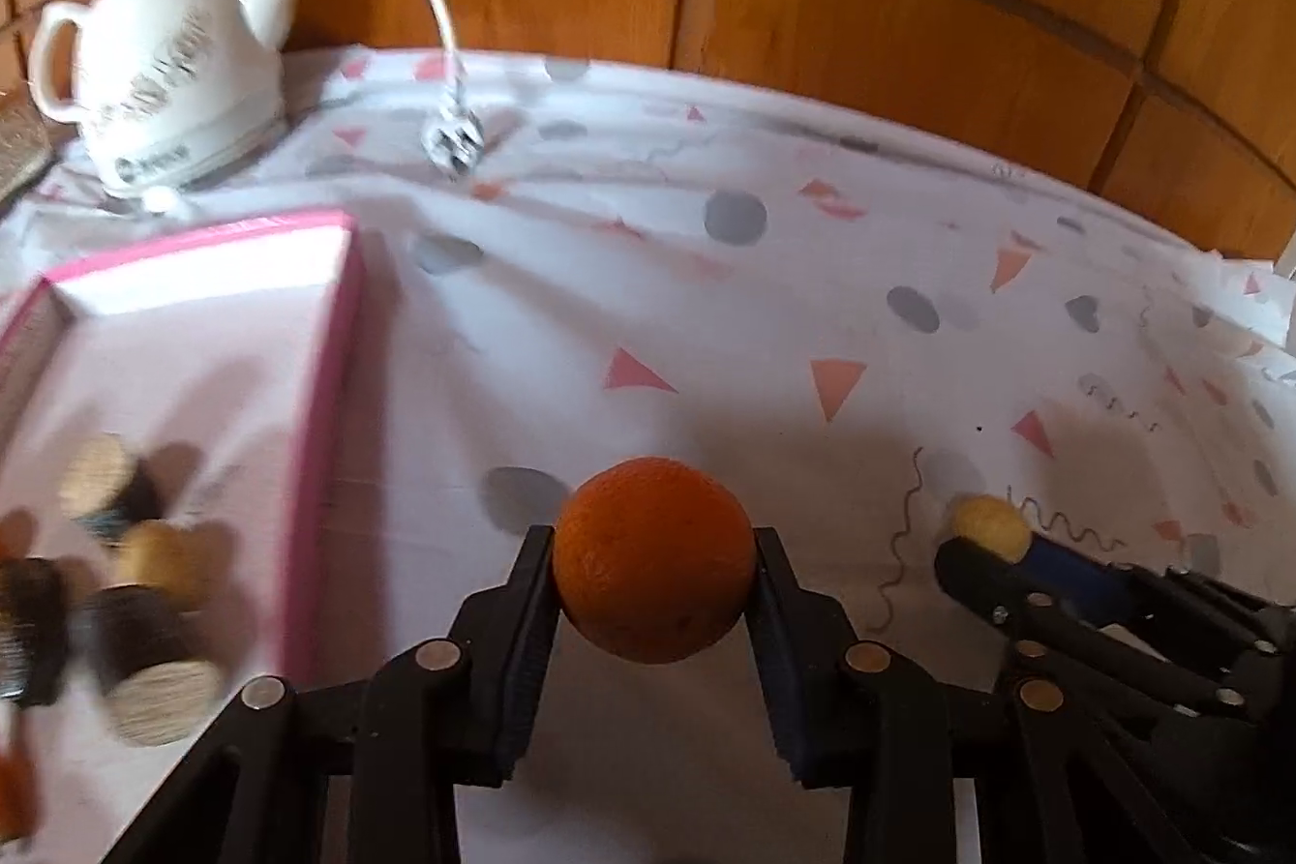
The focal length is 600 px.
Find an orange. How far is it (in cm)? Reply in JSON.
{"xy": [651, 547], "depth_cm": 10.0}
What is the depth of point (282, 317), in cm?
20.2
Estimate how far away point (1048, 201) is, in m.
0.392
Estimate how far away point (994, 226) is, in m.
0.355
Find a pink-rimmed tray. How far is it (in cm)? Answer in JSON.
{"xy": [205, 345], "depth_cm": 18.8}
